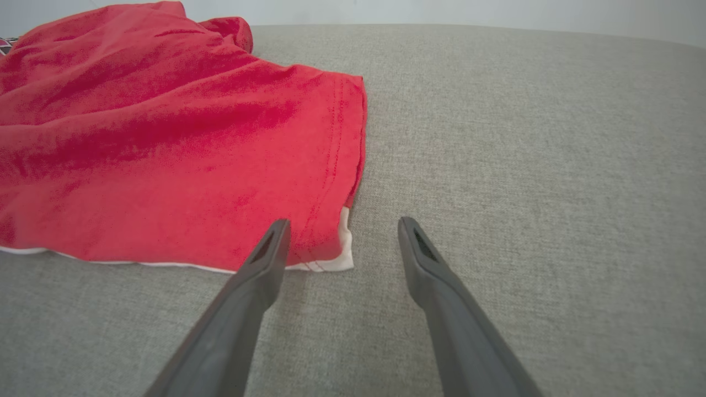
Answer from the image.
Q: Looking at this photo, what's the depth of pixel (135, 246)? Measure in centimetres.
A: 12.9
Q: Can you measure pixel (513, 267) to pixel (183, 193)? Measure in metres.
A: 0.167
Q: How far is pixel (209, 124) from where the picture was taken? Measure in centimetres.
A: 15.9
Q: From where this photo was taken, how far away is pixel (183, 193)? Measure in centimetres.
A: 14.4
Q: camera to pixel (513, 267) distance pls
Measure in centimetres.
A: 11.1
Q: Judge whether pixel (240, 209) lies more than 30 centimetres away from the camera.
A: no
